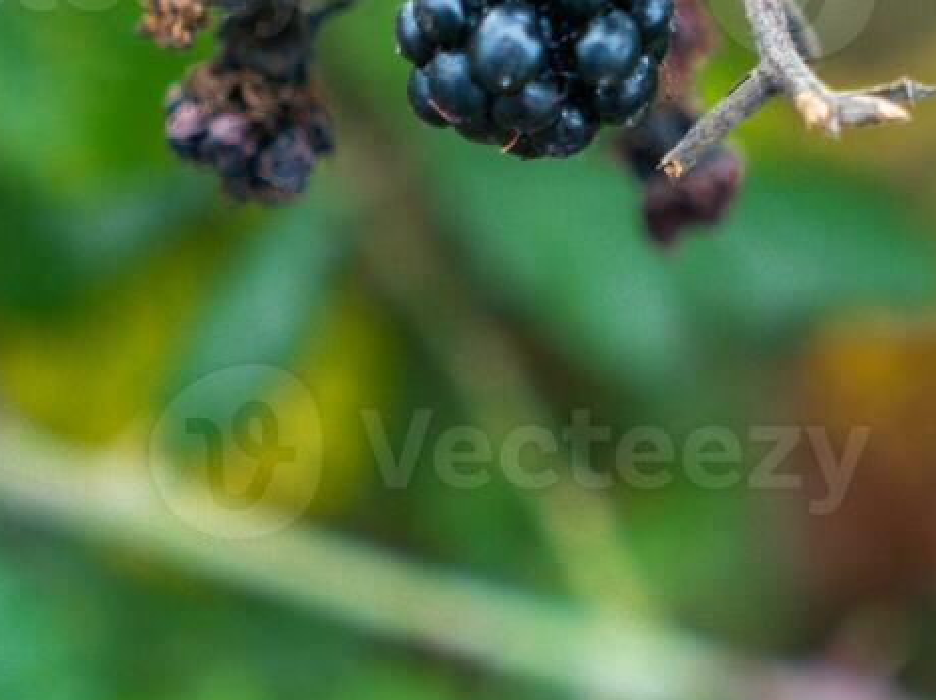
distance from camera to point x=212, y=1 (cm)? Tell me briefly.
The z-distance from the camera to point x=212, y=1 is 19.7 centimeters.
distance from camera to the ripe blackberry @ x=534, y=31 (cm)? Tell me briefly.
The z-distance from the camera to the ripe blackberry @ x=534, y=31 is 17.5 centimeters.
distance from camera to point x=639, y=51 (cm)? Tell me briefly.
The z-distance from the camera to point x=639, y=51 is 17.5 centimeters.
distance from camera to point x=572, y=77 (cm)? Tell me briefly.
The z-distance from the camera to point x=572, y=77 is 17.7 centimeters.
